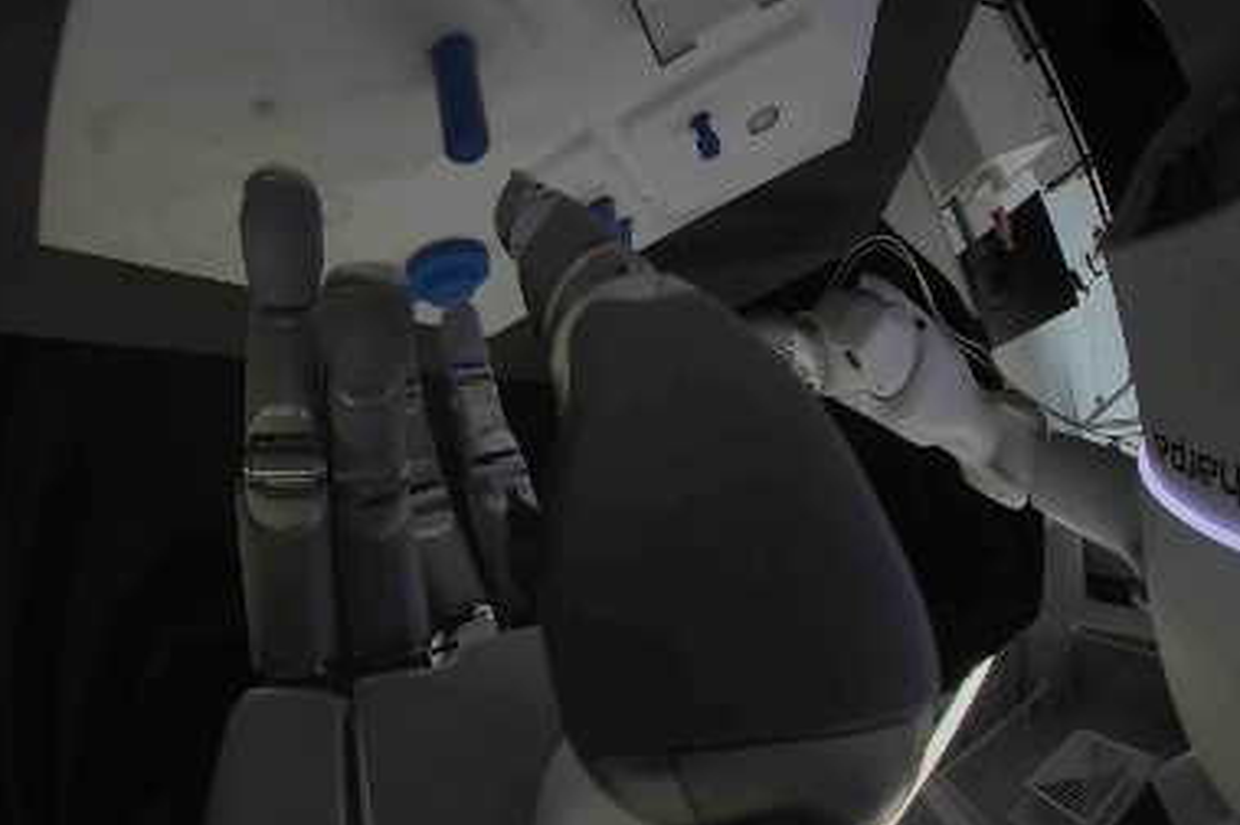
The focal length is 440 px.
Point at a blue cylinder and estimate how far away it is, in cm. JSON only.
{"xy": [456, 60], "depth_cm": 14.0}
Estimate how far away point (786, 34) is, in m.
0.19
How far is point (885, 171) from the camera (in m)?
0.39
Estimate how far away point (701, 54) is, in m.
0.19
